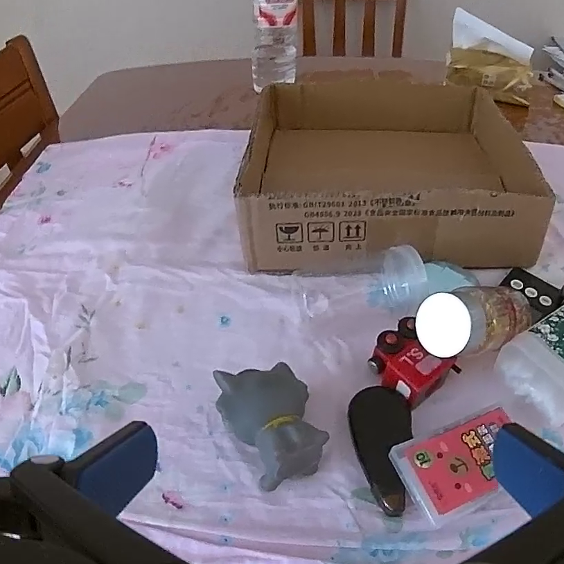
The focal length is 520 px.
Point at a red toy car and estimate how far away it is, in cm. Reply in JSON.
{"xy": [411, 366], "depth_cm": 32.2}
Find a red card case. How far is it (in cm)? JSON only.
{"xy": [452, 463], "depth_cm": 28.4}
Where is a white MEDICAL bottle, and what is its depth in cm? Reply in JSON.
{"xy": [560, 366], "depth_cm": 30.2}
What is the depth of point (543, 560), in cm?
6.1
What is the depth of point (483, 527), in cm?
27.0
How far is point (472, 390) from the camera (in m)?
0.34
